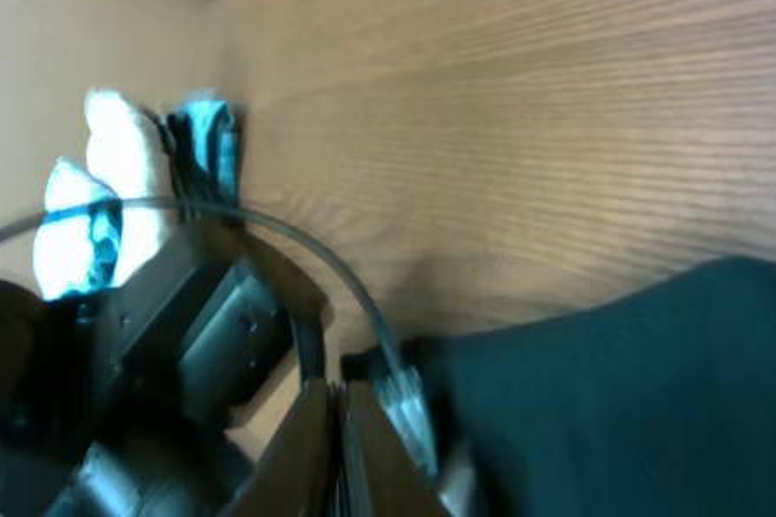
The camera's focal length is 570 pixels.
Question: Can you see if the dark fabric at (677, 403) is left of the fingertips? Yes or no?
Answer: no

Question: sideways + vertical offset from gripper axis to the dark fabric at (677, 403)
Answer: right by 0.10m, then down by 0.05m

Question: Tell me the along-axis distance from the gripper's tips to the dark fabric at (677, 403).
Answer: approx. 0.05m

